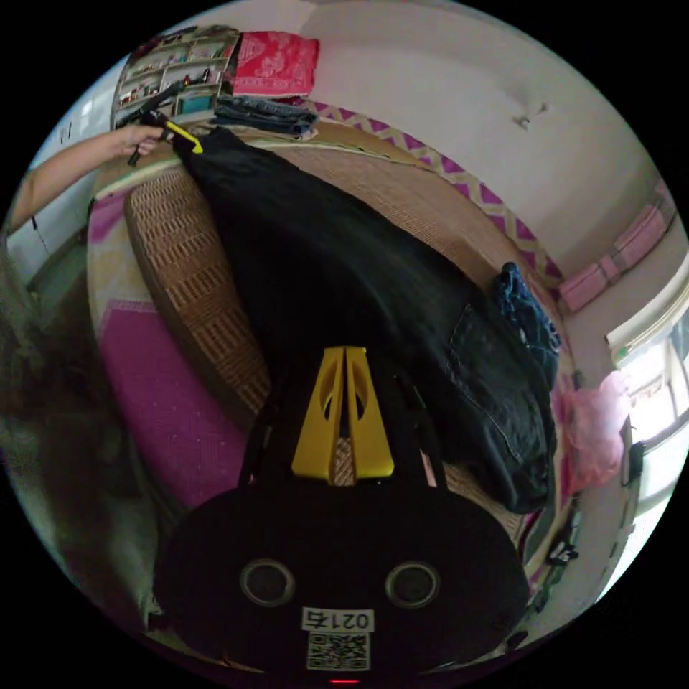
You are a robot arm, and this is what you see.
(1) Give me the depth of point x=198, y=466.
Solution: The camera is 4.7 inches from point x=198, y=466.
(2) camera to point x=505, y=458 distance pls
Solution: Around 6.8 inches.
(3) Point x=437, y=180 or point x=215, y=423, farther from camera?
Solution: Point x=437, y=180 is more distant.
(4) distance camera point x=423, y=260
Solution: Close to 11.8 inches.
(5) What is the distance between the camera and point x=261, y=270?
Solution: It's 7.5 inches away.
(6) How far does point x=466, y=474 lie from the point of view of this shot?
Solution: Approximately 7.6 inches.
